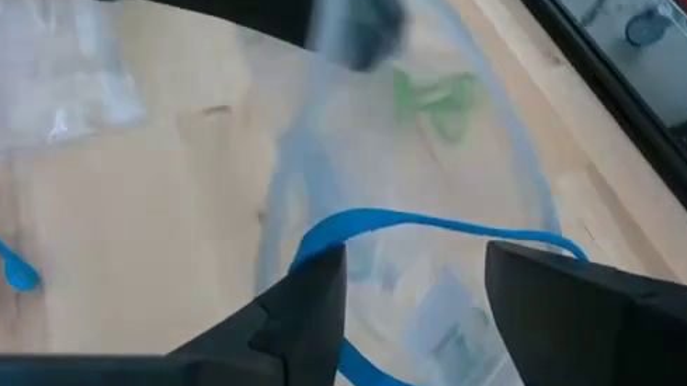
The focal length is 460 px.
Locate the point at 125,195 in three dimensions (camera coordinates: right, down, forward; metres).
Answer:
(-0.140, 0.002, 0.304)

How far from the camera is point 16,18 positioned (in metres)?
0.360

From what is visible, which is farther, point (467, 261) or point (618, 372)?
point (467, 261)

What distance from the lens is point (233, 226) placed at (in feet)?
0.992

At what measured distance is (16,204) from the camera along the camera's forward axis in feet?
0.960

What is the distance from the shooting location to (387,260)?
30.1 cm

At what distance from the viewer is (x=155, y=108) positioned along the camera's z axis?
33.8 centimetres

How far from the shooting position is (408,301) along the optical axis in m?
0.290

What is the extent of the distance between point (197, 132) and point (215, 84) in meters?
0.046

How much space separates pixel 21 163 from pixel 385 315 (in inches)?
9.98

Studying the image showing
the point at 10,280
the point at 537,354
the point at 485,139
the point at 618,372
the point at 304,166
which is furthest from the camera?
the point at 485,139

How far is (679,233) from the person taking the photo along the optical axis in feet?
1.121

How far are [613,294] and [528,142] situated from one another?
13.06 inches

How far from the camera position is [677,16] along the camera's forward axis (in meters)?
1.083

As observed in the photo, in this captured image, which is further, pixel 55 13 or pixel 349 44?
pixel 55 13

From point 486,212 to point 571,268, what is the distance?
26.3 centimetres

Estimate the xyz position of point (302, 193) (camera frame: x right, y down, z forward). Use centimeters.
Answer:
(-2.8, 0.0, 32.0)

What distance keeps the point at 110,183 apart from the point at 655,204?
16.12 inches

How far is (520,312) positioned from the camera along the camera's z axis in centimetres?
8.2

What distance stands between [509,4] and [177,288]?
1.331 feet

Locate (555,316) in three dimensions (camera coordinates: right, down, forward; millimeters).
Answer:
(34, 20, 70)

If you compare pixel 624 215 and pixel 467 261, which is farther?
pixel 624 215

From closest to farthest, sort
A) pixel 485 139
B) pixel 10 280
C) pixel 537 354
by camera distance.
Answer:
pixel 537 354, pixel 10 280, pixel 485 139
